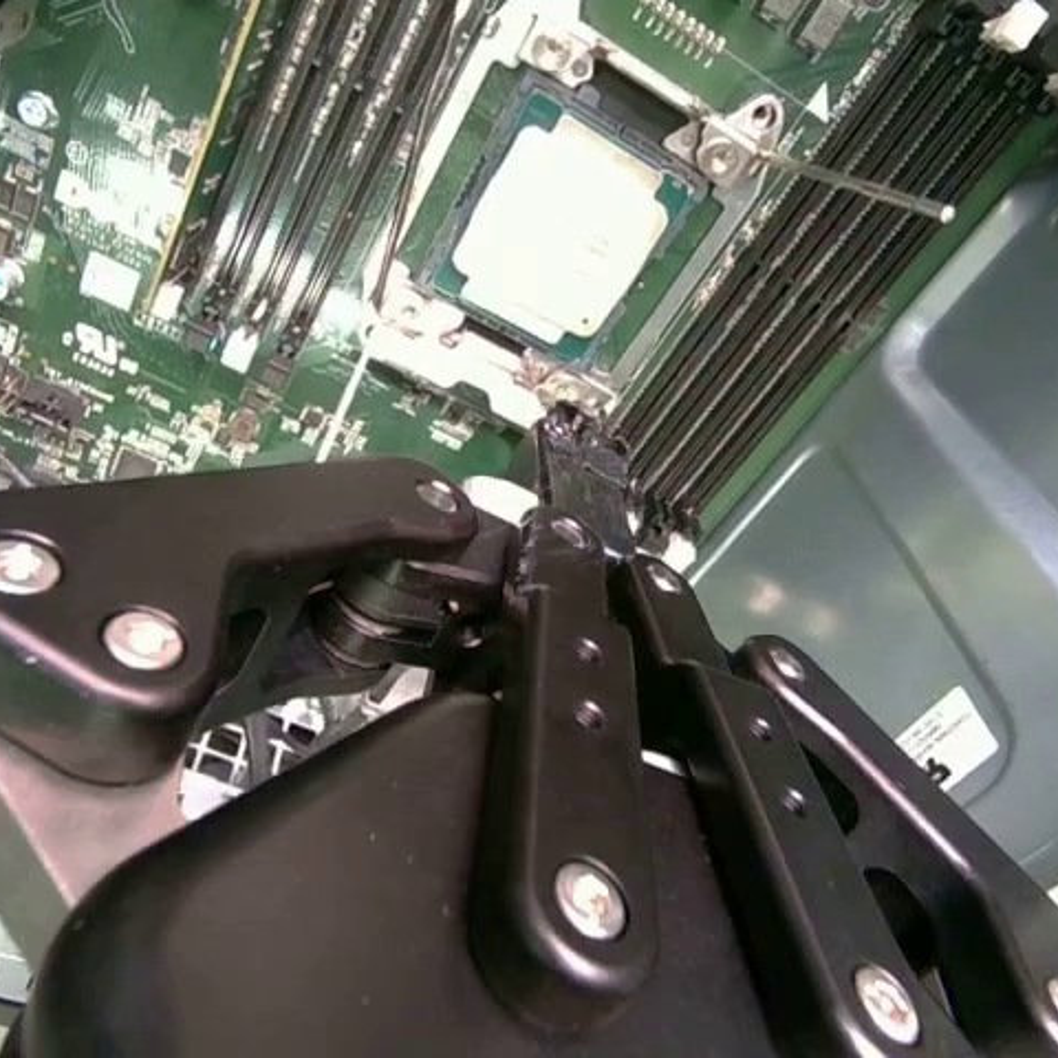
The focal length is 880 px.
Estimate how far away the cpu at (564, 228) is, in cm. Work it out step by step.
Physical size ~ 4.9 cm
Edge pixels: (508, 322), (614, 146)
Size in pixels = sqrt((614 - 508)**2 + (322 - 146)**2) = 205 px
Distance = focal length * physical size / size in pixels = 880 * 4.9 / 205 = 21.0 cm
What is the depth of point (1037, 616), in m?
0.160
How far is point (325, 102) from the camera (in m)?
0.199
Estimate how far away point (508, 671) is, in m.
0.094
